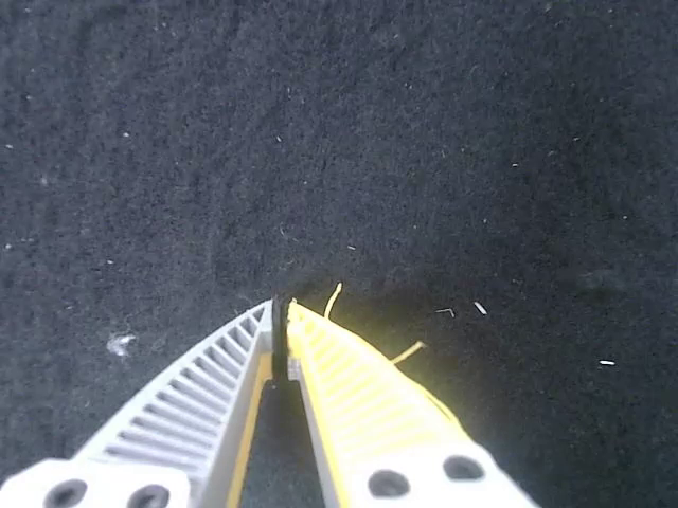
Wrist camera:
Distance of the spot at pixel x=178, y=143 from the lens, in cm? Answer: 13 cm
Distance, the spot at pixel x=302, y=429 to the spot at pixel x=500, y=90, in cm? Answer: 11 cm
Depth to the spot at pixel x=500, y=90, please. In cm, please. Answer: 14 cm
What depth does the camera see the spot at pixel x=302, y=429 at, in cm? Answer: 13 cm
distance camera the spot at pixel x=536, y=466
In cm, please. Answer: 13 cm
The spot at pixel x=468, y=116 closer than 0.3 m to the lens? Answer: yes
